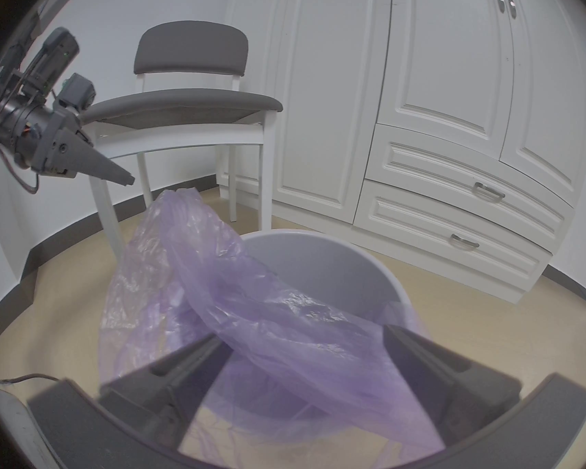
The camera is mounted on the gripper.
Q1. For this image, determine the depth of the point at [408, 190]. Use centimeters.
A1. 49.3 cm.

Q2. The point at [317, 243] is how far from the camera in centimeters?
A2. 25.1 cm.

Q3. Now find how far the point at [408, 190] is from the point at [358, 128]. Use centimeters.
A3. 25.6 cm.

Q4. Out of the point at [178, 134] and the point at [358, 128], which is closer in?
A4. The point at [178, 134].

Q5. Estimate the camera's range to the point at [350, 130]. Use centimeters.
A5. 51.5 cm.

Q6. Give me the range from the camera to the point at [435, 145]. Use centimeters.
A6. 38.9 cm.

